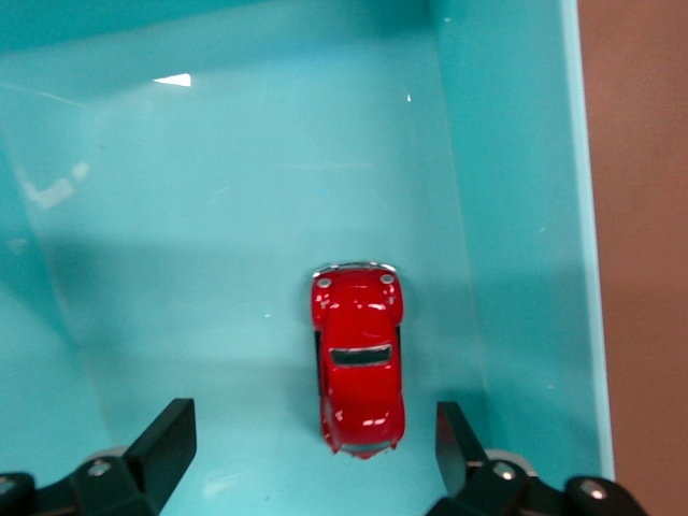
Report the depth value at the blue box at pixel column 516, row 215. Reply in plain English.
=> The distance between the camera and the blue box at pixel column 516, row 215 comes out to 0.172 m.
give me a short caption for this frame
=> Red toy car in a turquoise bin
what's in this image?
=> A wrist-camera view looking down at a red toy car inside a glossy turquoise bin, with two black gripper fingers at the bottom edge and a brown surface on the right.
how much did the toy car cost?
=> Can't tell the car's price from a photo.
